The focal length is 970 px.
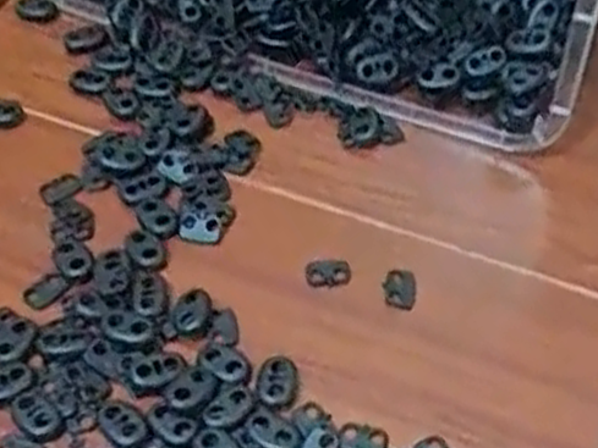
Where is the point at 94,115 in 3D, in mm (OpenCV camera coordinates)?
(-103, -54, 498)

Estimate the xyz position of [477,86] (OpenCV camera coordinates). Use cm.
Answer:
(8.7, -6.7, 47.7)

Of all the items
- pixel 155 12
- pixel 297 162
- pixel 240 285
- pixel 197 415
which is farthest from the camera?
pixel 155 12

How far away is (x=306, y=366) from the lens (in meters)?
0.382

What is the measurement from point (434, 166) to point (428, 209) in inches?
1.14

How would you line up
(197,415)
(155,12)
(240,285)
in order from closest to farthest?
(197,415), (240,285), (155,12)

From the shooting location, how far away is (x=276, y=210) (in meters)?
0.442

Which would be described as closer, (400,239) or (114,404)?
(114,404)

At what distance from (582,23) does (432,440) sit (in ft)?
0.622

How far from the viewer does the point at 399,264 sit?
1.362 ft

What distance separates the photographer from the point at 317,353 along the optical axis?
388 millimetres

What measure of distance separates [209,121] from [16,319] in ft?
0.466

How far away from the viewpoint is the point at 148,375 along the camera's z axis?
0.373m

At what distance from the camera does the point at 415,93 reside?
1.591 ft

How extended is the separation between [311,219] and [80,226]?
103mm

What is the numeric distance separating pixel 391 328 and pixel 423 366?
22 millimetres

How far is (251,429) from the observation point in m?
0.357

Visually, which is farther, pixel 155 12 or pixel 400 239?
pixel 155 12

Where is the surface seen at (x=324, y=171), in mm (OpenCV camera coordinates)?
(12, -24, 459)

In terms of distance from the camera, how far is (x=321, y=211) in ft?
1.429

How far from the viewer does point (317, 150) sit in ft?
1.544

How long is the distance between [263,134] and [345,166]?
0.159 feet

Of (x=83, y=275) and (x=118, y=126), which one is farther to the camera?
(x=118, y=126)
